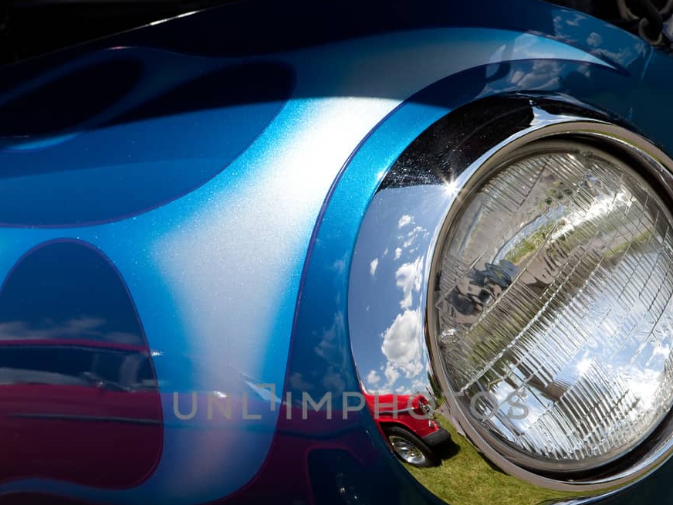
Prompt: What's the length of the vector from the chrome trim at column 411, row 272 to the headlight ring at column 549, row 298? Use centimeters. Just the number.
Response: 8.2

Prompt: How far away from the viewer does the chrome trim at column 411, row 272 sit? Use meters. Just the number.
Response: 0.762

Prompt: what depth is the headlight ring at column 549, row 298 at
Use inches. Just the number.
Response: 31.4

